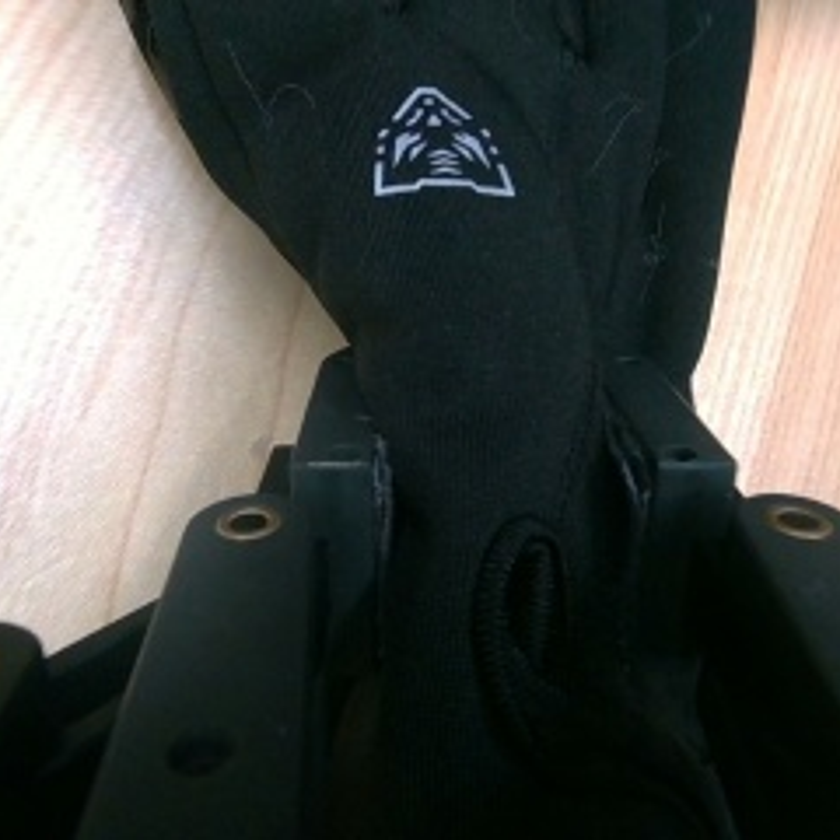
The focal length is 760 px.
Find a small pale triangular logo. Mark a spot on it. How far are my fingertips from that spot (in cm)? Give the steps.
Where the fingertips would meet: pixel (498, 434), depth ~ 11.2 cm
Small pale triangular logo: pixel (432, 148), depth ~ 9.0 cm
Ahead = object depth - fingertip depth = 9.0 - 11.2 = -2.2 cm
Right of the fingertips ~ -1.0 cm
Down from the fingertips ~ -3.4 cm
Total distance = sqrt(ahead**2 + right**2 + down**2) = sqrt((-2.2)**2 + (-1.0)**2 + (-3.4)**2) = 4.2 cm
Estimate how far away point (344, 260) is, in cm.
9.0
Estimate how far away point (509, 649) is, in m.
0.08
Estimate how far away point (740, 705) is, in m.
0.07
